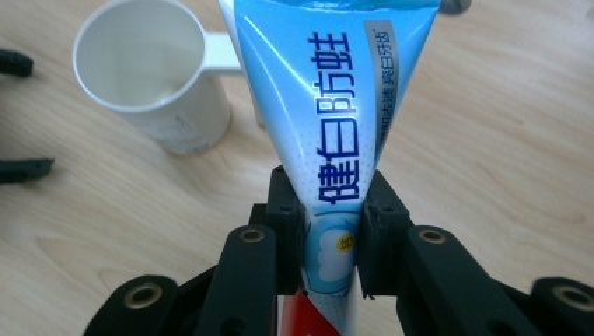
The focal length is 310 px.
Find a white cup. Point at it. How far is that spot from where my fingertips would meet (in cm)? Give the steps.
Where the fingertips would meet: at (320, 185), depth ≈ 11.2 cm
White cup: at (152, 60), depth ≈ 22.5 cm
Ahead = object depth - fingertip depth = 22.5 - 11.2 = 11.3 cm
Right of the fingertips ≈ -11.6 cm
Down from the fingertips ≈ -8.6 cm
Total distance = sqrt(ahead^2 + right^2 + down^2) = sqrt(11.3^2 + (-11.6)^2 + (-8.6)^2) = 18.3 cm
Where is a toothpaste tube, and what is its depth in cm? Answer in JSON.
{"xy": [328, 52], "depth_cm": 7.7}
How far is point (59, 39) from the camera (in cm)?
27.9
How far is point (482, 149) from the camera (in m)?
0.27
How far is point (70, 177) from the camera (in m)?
0.25
